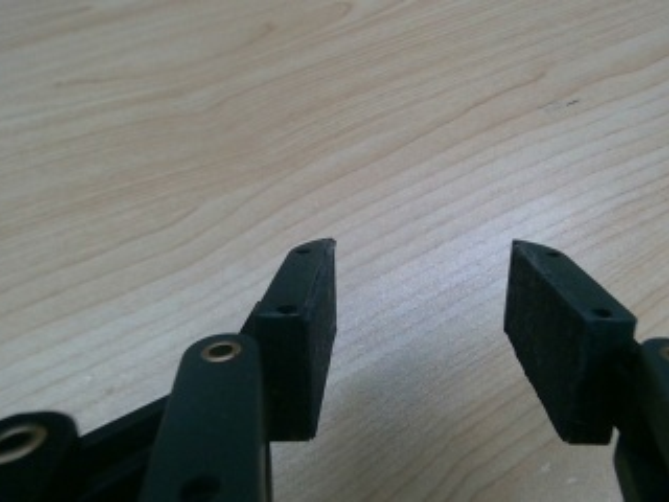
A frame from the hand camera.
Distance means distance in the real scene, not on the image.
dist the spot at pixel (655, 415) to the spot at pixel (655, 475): 0.4 inches
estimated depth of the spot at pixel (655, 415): 2.2 inches
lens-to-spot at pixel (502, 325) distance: 5.2 inches
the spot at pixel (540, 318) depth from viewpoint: 3.3 inches
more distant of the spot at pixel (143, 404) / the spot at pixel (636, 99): The spot at pixel (636, 99)
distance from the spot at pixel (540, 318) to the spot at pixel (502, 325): 2.0 inches
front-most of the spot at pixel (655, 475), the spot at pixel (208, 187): The spot at pixel (655, 475)
